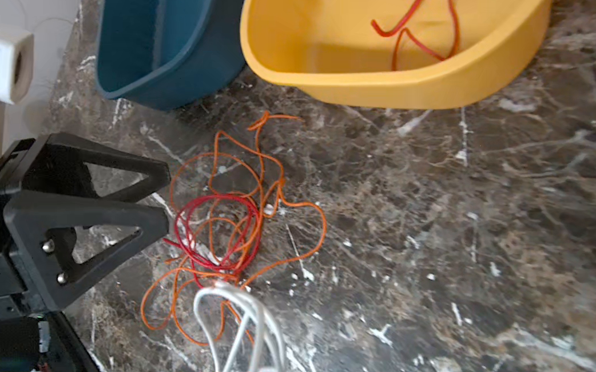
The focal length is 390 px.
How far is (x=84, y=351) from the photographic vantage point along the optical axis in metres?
0.382

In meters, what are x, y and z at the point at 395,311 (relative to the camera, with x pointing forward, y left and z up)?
(0.223, -0.053, -0.067)

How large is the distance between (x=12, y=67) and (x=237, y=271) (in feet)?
0.613

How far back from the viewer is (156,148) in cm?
38.2

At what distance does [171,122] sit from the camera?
14.88 inches

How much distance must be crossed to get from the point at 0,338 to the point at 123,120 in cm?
26.5

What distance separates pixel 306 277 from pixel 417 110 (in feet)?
0.385

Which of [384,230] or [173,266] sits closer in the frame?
[384,230]

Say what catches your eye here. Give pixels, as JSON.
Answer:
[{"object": "white cable", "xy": [251, 331]}]

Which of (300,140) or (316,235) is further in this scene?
(300,140)

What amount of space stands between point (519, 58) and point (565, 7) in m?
0.048

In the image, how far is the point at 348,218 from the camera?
0.251 m

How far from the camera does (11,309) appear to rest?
0.621 feet

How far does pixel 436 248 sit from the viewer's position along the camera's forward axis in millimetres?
220

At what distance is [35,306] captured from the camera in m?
0.191

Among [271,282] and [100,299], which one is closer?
[271,282]

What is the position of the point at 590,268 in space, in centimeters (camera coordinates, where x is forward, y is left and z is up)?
(18.6, -12.4, -3.4)

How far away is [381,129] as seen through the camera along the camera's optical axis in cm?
25.4
